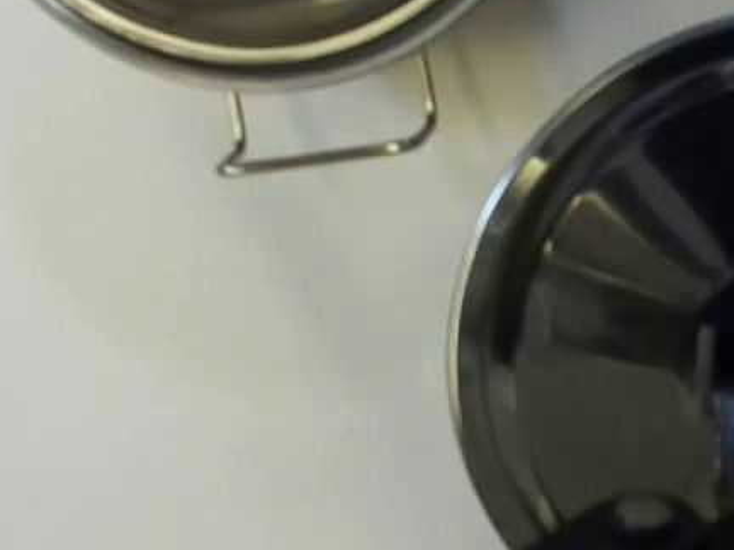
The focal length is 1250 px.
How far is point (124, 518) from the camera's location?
262mm

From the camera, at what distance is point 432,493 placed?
24.1cm

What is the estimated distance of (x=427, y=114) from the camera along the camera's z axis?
223 millimetres

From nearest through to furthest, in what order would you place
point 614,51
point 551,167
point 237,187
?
1. point 551,167
2. point 614,51
3. point 237,187

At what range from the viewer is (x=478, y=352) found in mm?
183

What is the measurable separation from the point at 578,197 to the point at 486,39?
53 millimetres

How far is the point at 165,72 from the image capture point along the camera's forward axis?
195mm

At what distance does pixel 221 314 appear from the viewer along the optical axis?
0.805 ft

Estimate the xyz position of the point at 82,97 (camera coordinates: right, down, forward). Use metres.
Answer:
(-0.051, -0.033, 0.244)

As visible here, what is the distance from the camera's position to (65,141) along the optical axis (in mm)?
247

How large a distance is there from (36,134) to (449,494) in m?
0.103

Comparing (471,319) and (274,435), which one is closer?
(471,319)

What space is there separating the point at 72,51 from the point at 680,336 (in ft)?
0.421

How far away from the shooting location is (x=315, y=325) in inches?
9.44

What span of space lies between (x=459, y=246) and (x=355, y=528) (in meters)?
0.061

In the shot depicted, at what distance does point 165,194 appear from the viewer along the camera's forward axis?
244mm

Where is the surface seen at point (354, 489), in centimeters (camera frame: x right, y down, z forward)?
(-0.2, 4.2, 24.5)

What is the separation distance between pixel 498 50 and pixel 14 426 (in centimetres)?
12.4

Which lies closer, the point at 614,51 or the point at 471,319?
the point at 471,319

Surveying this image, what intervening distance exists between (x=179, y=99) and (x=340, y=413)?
2.58 inches

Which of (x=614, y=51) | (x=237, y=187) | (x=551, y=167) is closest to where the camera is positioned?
(x=551, y=167)

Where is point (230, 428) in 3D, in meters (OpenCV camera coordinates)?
(-0.026, 0.030, 0.250)
